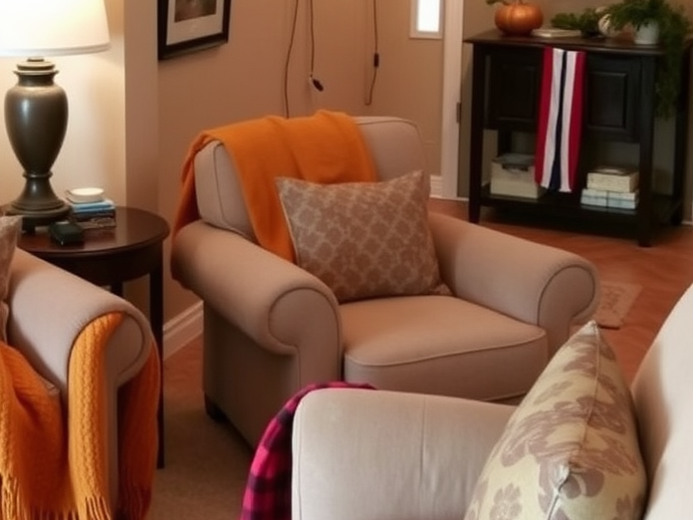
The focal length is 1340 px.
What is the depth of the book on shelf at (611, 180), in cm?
560.2
